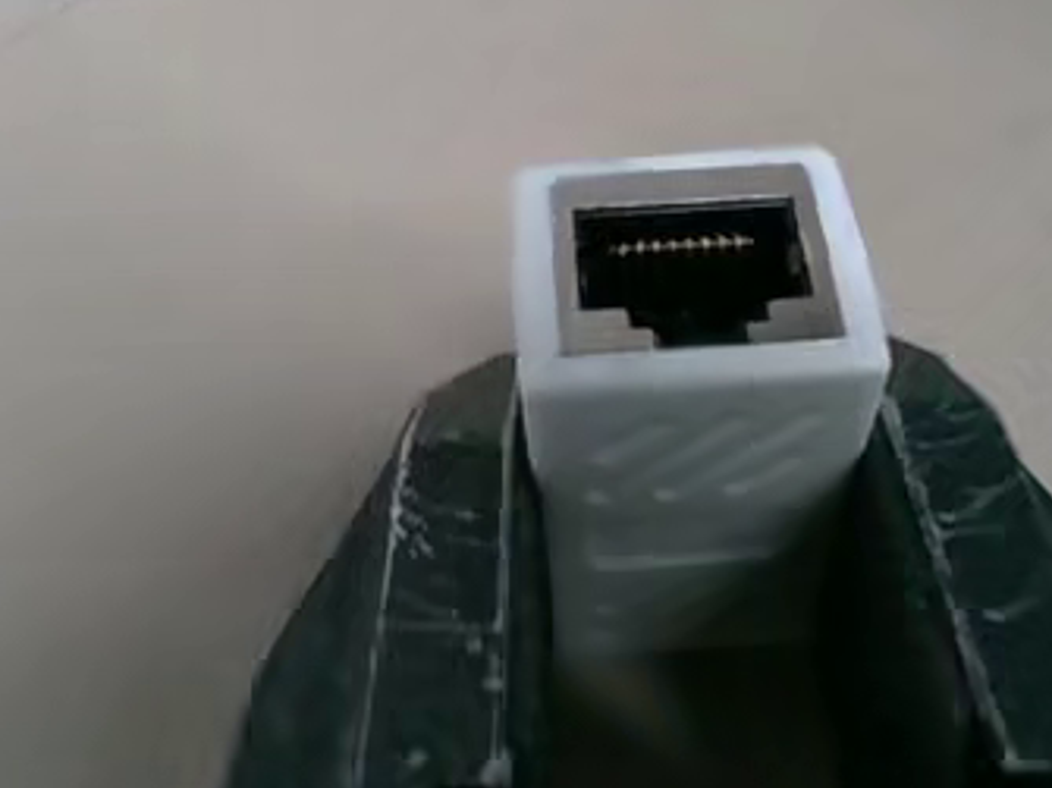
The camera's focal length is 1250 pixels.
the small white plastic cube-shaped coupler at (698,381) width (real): 0.8 inches
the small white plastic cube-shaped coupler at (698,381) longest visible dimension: 1.3 inches
